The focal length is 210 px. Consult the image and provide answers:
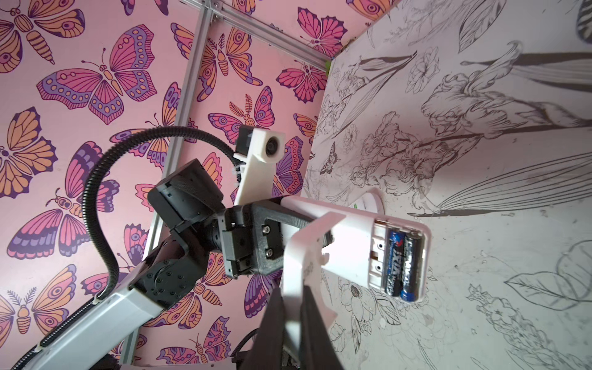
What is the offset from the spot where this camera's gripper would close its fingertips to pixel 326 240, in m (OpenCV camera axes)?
(0.030, -0.004, 0.077)

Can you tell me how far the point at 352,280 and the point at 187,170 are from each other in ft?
0.677

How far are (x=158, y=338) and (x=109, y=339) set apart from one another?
0.474m

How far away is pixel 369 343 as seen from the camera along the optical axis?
0.309 metres

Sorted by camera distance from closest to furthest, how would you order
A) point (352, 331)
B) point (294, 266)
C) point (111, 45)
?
point (294, 266), point (352, 331), point (111, 45)

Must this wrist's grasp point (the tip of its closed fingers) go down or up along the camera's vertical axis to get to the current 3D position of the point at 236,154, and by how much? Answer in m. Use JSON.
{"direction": "up", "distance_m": 0.078}

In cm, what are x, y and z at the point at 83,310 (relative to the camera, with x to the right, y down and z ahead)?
(-27.0, 15.9, 27.2)

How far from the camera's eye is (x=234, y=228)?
7.98 inches

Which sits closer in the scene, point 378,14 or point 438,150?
point 438,150

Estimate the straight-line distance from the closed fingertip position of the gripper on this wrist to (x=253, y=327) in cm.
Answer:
76.8

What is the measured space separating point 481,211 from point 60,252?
2.868 ft

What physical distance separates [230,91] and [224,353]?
0.801 meters

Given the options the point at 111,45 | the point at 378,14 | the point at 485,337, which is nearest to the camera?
the point at 485,337

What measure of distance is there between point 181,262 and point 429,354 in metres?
0.301

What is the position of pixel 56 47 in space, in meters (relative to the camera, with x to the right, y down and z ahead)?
(-0.573, -0.305, 0.511)

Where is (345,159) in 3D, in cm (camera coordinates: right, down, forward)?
(12.3, -4.4, 47.0)

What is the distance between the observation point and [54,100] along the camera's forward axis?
517 millimetres

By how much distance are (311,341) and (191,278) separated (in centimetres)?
24.6

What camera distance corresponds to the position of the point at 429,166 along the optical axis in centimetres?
28.0

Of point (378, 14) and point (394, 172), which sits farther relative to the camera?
point (378, 14)

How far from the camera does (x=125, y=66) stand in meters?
0.555

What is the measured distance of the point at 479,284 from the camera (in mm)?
205

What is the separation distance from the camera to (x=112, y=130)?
1.827 ft

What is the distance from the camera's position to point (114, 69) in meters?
0.548

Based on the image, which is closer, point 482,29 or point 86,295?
point 482,29

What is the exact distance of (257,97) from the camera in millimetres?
667

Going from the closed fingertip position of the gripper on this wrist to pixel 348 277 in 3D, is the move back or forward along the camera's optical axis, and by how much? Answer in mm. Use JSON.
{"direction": "forward", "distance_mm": 71}
